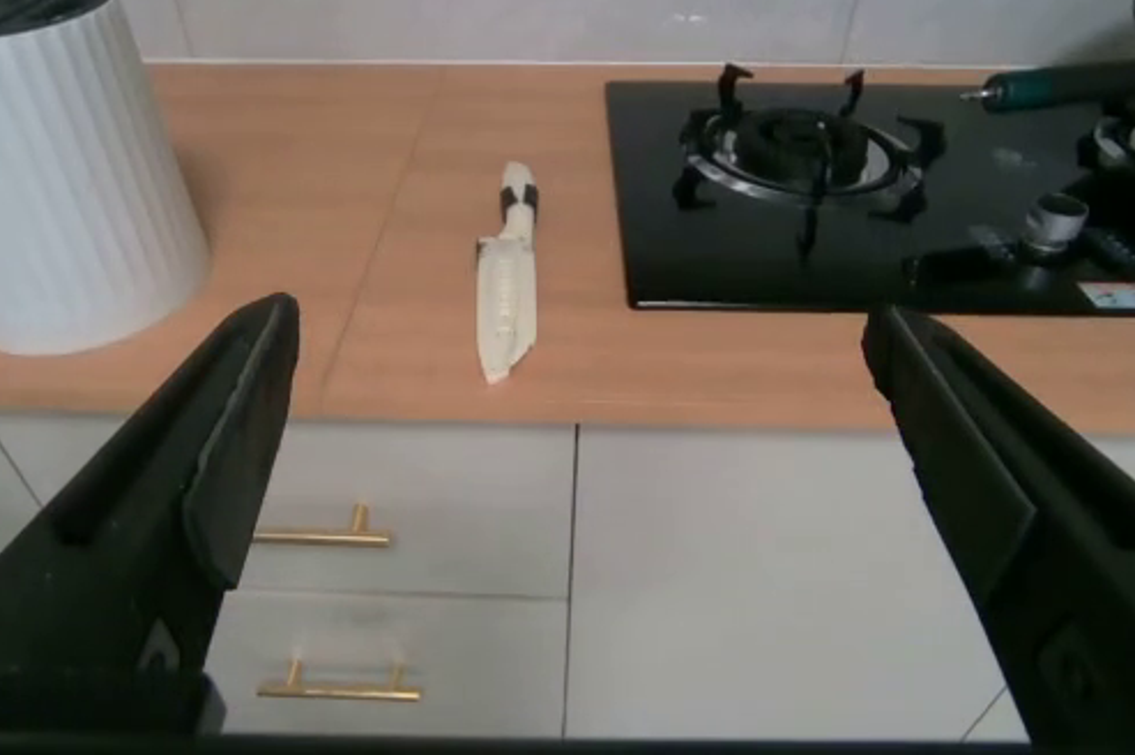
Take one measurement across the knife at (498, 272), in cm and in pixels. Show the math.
True size: about 3.9 cm
Edge pixels: (477, 272), (534, 273)
Size in the image = sqrt((534 - 477)^2 + (273 - 272)^2) = 57 px
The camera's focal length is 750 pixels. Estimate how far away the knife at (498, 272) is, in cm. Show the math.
Distance = focal length * true size / size in the image = 750 * 3.9 / 57 = 51.3 cm
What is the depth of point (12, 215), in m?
0.40
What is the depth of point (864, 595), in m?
0.56
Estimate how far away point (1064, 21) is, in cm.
81.9
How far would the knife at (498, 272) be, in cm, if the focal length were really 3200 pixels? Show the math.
Distance = focal length * true size / size in the image = 3200 * 3.9 / 57 = 218.9 cm
